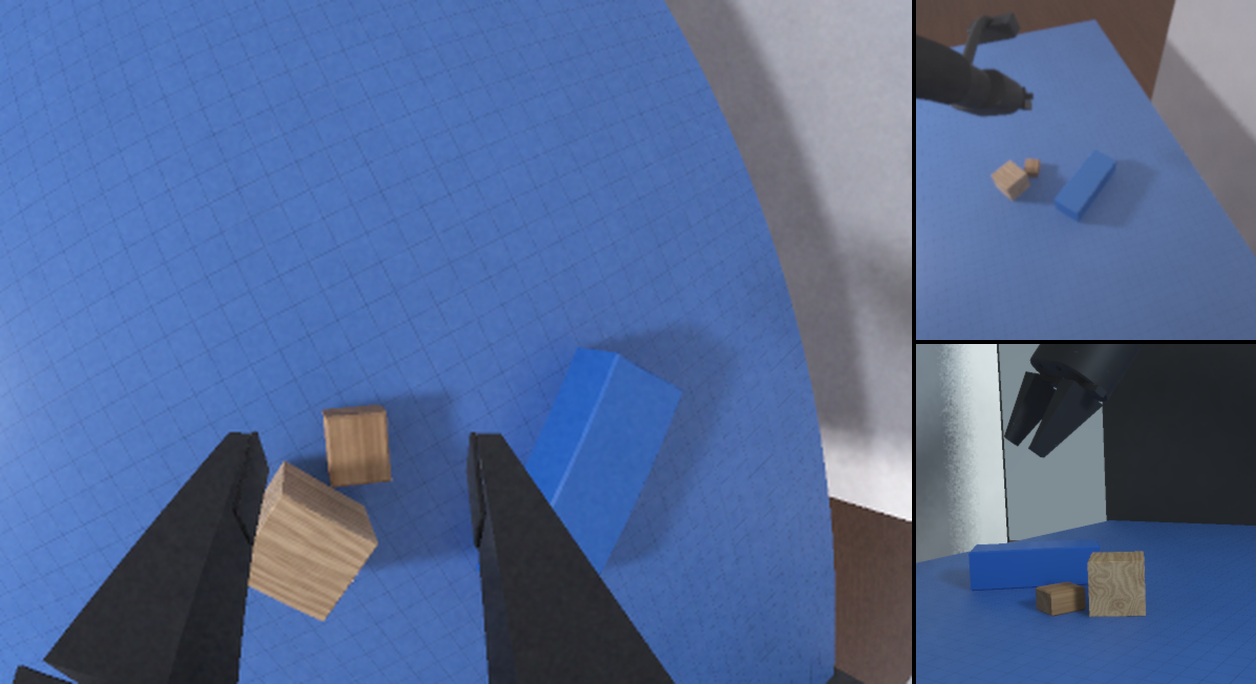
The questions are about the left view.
Operator: Is the cube at (309,543) out past 10 inches from the camera? True or false?
Robot: False
Operator: depth of the block at (357,446)
Robot: 8.8 inches
Operator: Compute the depth of the point at (18,659) in camera coordinates.
Robot: 7.4 inches
Operator: How far would I have to move to get from the point at (411,415) to the cube at (309,543) in a straight line?
Robot: 3.2 inches
Operator: Could you estimate how far the point at (379,354) is from the camera?
Robot: 9.6 inches
Operator: Let me know the depth of the point at (822,335).
Robot: 24.2 inches
